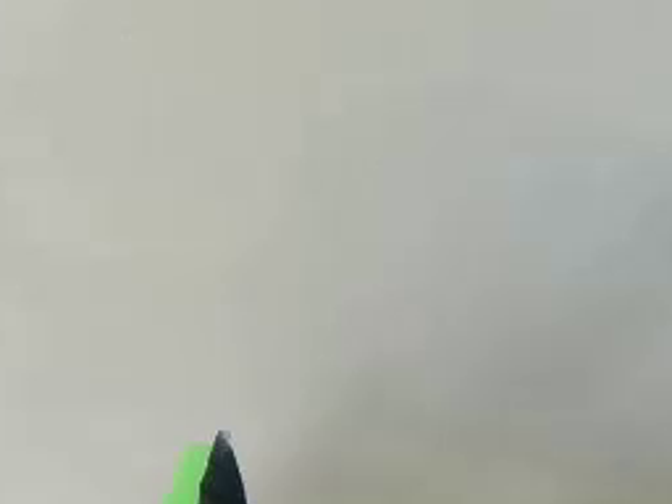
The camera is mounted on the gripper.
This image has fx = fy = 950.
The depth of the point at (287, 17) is 27cm.
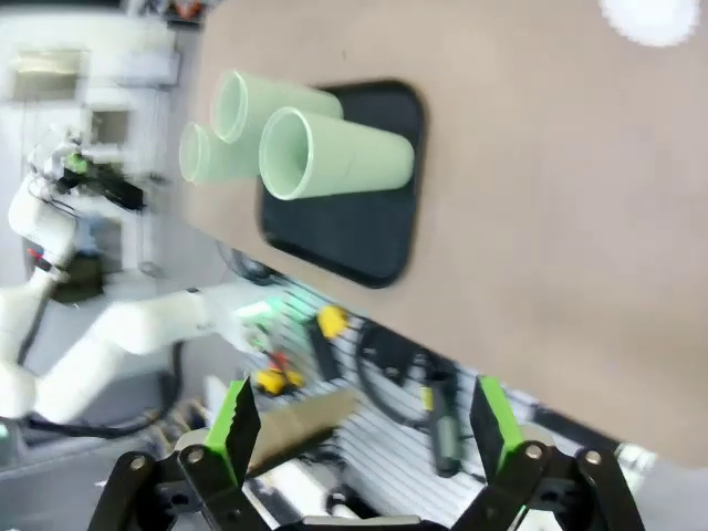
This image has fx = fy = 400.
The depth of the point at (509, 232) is 38cm.
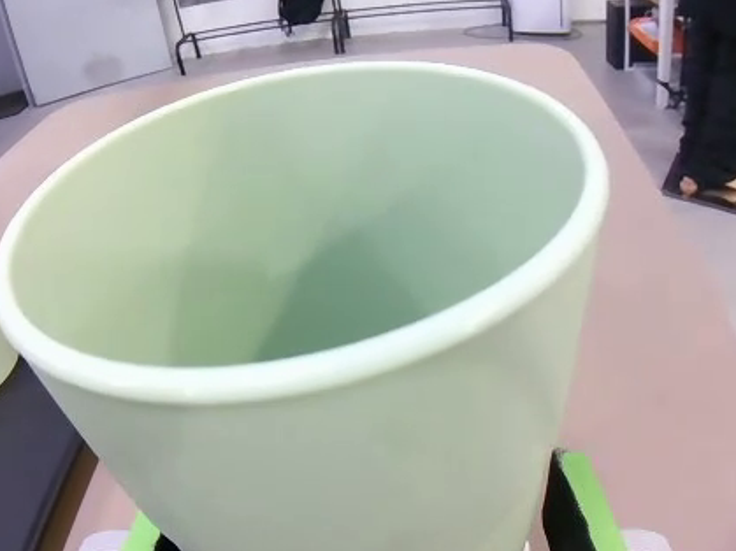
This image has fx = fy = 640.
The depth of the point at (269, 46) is 377cm.
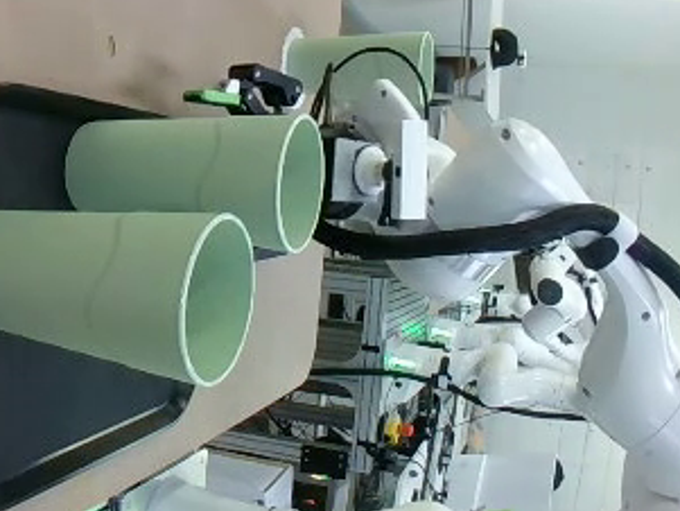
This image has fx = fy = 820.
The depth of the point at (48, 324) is 39cm.
